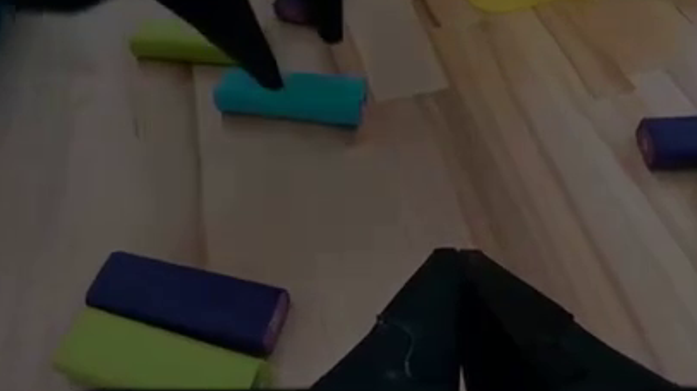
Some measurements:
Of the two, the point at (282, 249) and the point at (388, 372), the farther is the point at (282, 249).
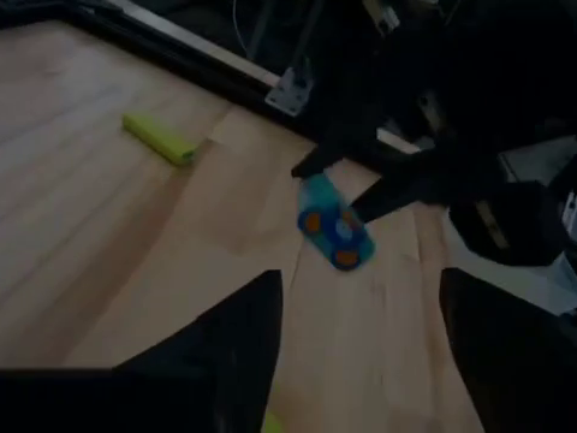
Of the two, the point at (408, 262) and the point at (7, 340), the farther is the point at (408, 262).
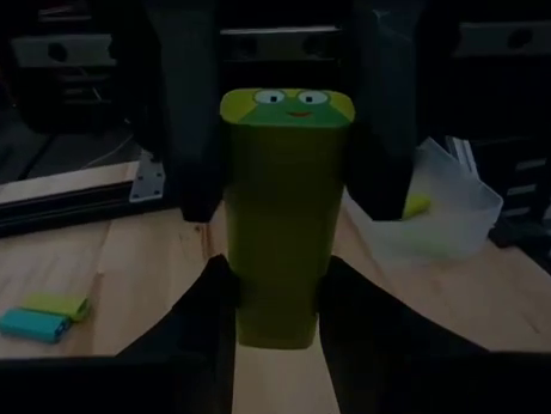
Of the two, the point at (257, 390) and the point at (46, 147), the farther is the point at (46, 147).
